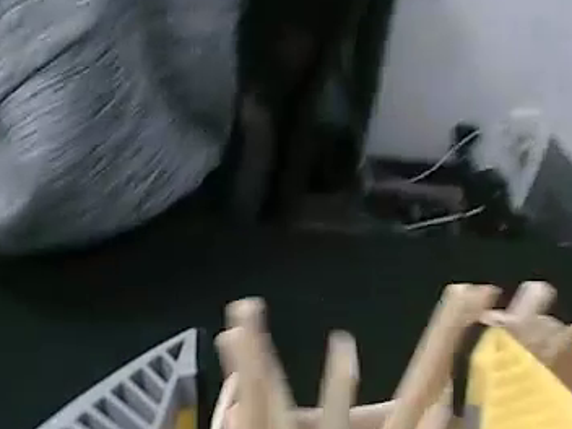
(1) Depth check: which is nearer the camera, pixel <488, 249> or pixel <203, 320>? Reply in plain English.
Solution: Pixel <203, 320> is the nearer one.
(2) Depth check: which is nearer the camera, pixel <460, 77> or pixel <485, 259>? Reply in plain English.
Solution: Pixel <485, 259> is the nearer one.
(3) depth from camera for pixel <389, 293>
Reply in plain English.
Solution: That's 50.0 cm.
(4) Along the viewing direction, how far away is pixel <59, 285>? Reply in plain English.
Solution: Roughly 46.0 cm.
